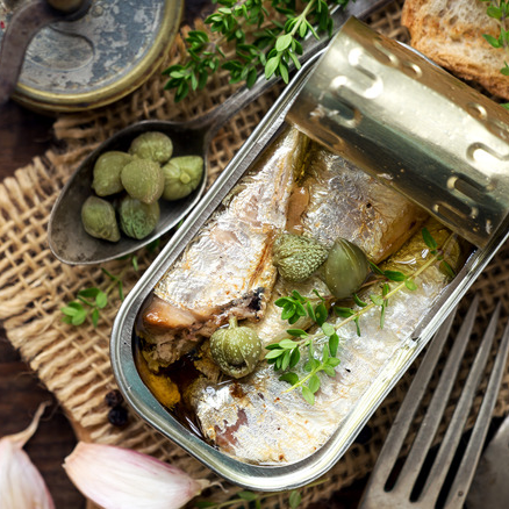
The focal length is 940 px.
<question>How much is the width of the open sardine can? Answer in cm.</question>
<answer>roughly 6.5 cm</answer>
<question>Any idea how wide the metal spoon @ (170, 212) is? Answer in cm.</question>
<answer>That'd be about 3.0 cm.</answer>
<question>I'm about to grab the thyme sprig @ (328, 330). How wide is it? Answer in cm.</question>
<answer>Maybe 1.8 cm.</answer>
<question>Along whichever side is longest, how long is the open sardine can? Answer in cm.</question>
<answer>close to 11.3 cm</answer>
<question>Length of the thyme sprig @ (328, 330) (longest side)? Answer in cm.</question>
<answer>I'd guess 5.4 cm.</answer>
